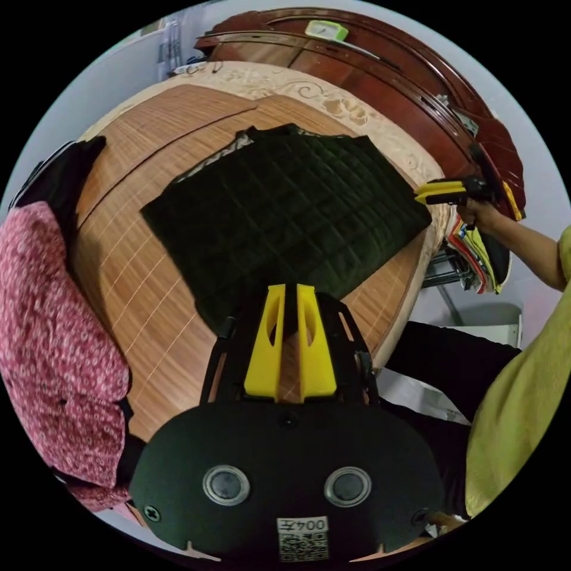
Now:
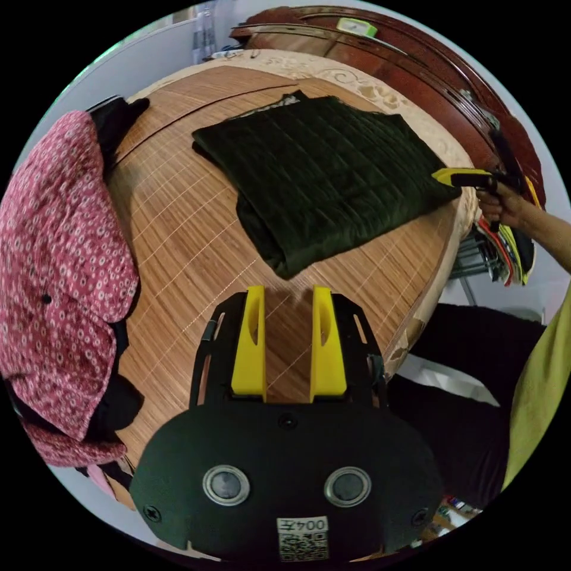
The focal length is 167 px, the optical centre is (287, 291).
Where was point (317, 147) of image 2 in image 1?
[269, 214]
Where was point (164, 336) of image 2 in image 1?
[162, 409]
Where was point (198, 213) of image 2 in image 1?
[164, 302]
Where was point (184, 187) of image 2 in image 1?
[145, 272]
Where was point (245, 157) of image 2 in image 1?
[195, 246]
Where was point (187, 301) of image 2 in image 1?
[174, 383]
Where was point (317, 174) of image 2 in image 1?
[268, 256]
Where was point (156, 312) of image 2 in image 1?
[151, 391]
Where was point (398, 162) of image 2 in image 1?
[359, 208]
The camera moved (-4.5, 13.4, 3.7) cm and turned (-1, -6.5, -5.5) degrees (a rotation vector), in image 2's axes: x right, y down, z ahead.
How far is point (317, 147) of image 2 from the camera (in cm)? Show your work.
Same point in image 1: (269, 214)
Lens distortion: too large to triangulate
Depth by eye: about 25.3 cm
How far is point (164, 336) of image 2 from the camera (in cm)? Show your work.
Same point in image 1: (162, 409)
Lens distortion: too large to triangulate
Depth by eye: about 22.1 cm
